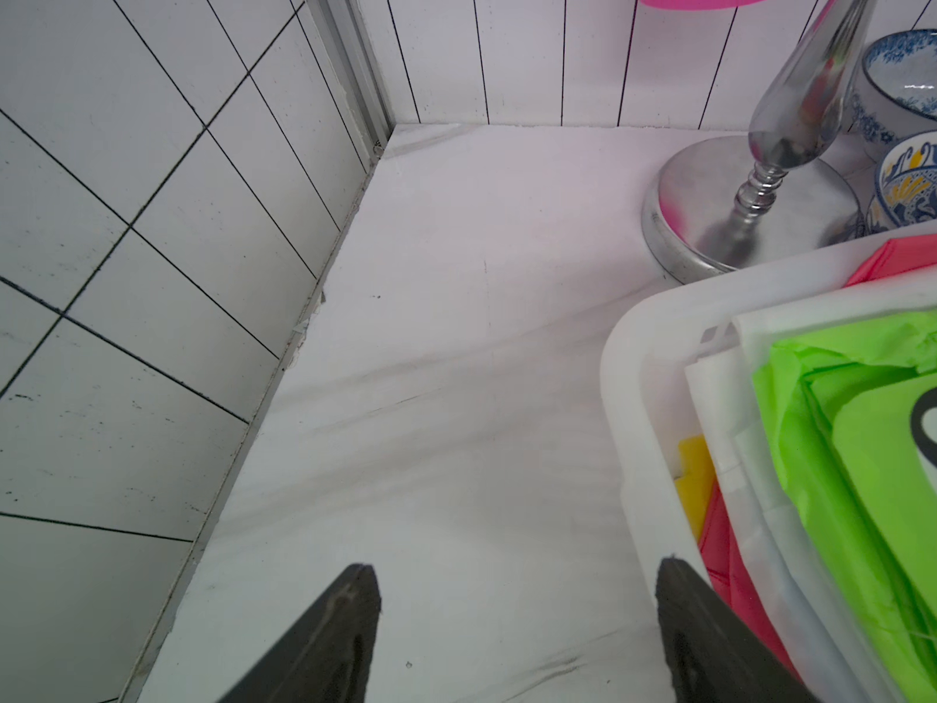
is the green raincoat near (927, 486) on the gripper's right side Yes.
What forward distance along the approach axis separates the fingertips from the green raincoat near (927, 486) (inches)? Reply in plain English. Ignoring sideways offset, the green raincoat near (927, 486) is ahead of the fingertips along the gripper's pointing direction by 0.5in.
